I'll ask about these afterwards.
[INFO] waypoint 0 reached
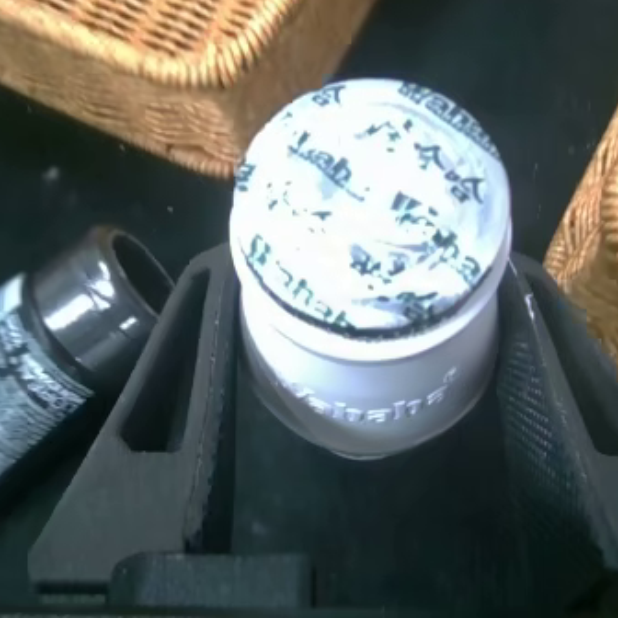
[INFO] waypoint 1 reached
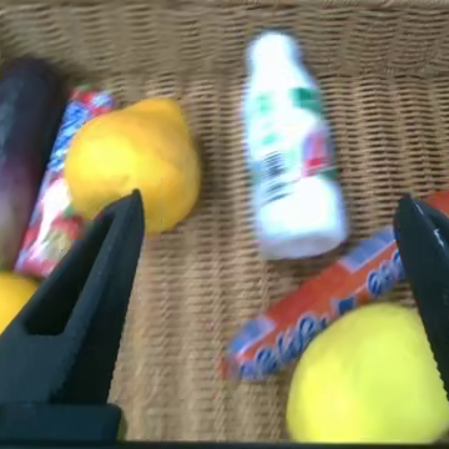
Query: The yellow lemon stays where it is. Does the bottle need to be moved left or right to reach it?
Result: left
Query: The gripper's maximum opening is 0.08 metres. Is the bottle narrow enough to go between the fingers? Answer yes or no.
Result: yes
